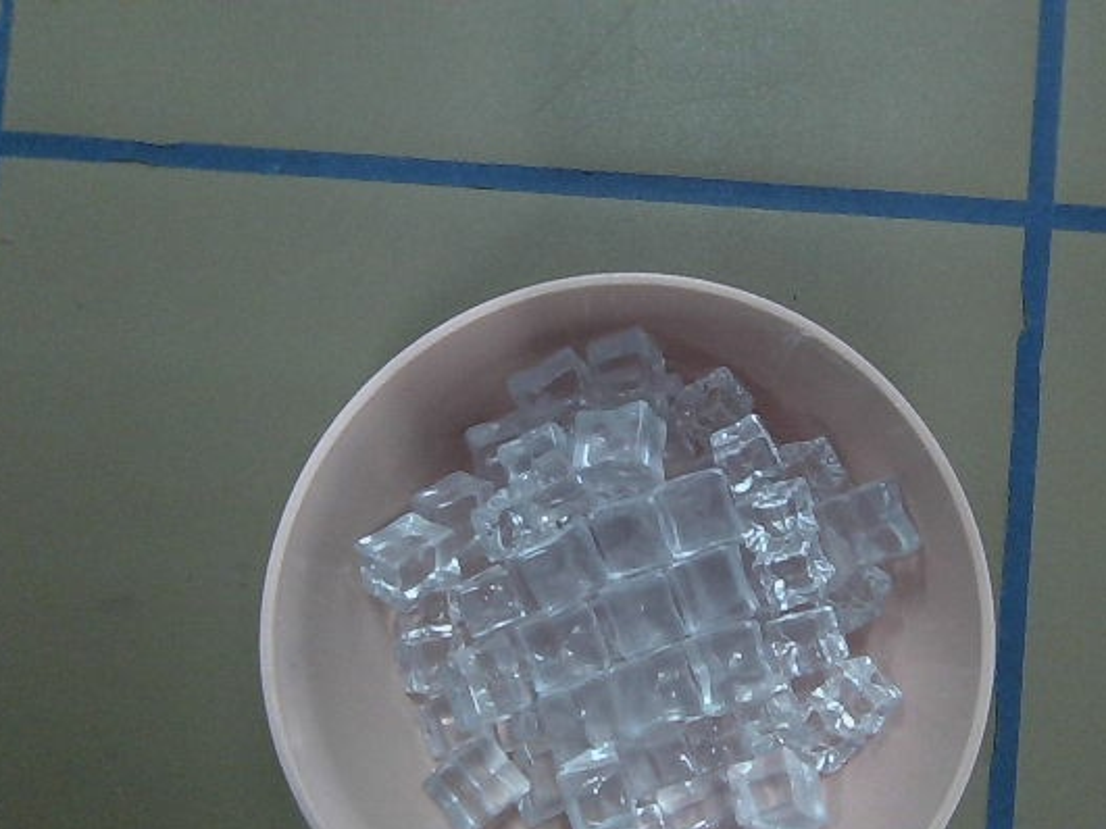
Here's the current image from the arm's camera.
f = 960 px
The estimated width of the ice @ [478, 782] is 1.0 inches.
